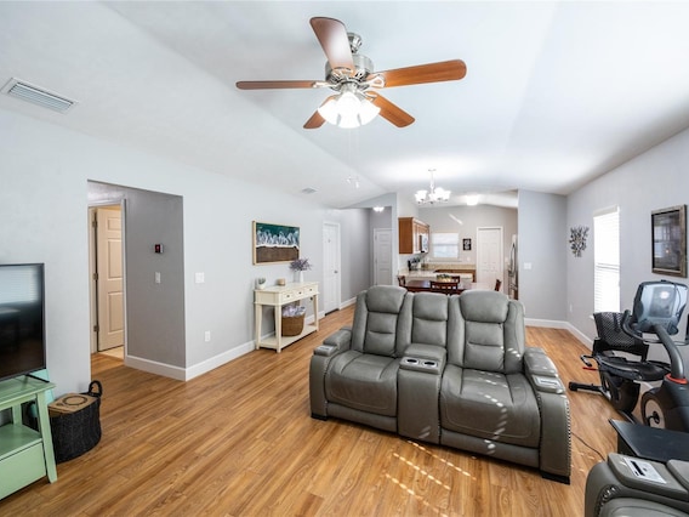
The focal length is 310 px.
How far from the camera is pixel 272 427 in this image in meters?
2.65

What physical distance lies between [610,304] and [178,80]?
17.6ft

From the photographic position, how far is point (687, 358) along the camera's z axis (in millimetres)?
2560

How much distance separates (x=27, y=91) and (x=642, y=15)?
355 centimetres

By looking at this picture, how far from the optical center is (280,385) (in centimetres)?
346

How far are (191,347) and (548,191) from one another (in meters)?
6.19

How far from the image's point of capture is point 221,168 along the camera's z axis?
12.6 feet

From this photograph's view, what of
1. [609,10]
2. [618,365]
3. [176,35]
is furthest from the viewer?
[618,365]

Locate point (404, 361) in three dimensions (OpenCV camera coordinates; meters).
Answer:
(0.48, 0.83, 2.52)

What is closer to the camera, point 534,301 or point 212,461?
point 212,461

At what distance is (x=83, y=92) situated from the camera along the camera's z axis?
7.13ft

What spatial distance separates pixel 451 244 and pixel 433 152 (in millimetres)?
5655

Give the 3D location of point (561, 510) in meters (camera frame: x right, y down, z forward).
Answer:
(1.24, 1.44, 1.80)

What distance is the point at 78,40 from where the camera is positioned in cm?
179

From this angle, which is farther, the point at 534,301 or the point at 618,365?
the point at 534,301

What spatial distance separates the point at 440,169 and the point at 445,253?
16.0ft

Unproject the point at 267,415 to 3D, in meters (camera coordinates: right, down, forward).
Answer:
(-0.71, 1.44, 2.85)

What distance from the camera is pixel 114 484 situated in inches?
78.9

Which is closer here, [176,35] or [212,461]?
[176,35]

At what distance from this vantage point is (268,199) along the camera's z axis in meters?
4.90

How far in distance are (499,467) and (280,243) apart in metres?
4.03

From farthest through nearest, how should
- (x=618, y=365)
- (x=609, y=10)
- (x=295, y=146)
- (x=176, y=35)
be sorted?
(x=295, y=146), (x=618, y=365), (x=176, y=35), (x=609, y=10)

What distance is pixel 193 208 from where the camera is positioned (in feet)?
11.9
